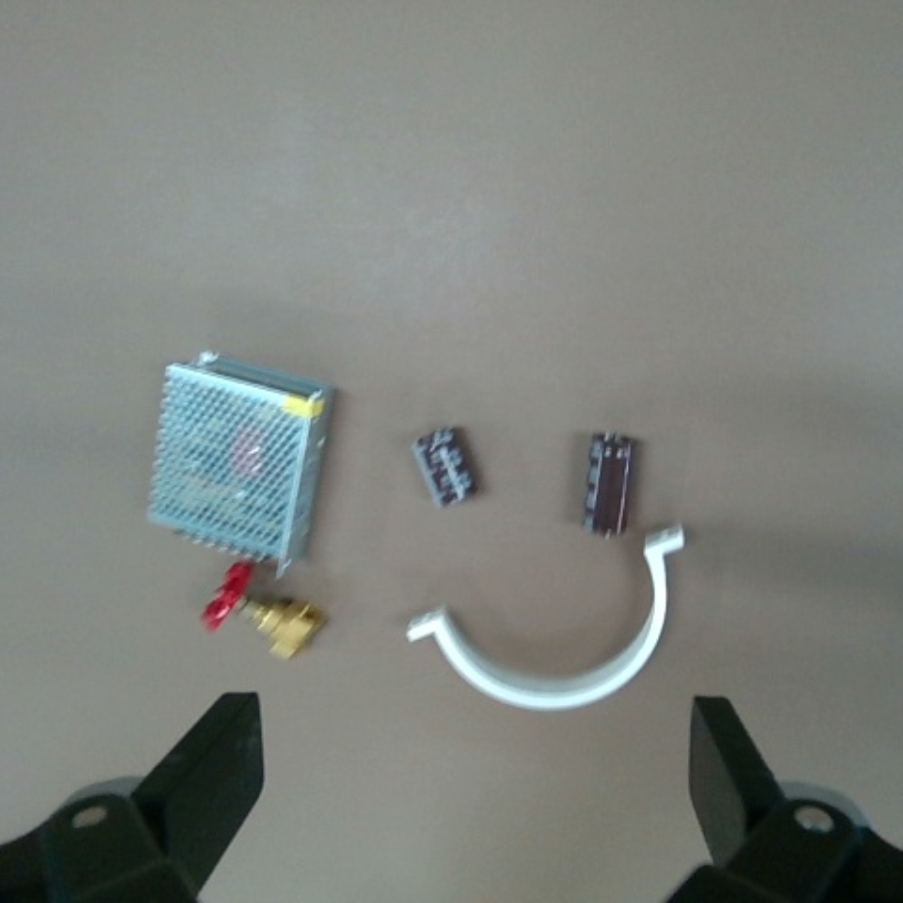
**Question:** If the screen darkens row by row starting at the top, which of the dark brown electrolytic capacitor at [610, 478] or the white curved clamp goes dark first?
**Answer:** the dark brown electrolytic capacitor

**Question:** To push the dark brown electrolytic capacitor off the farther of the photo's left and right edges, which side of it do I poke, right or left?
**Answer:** right

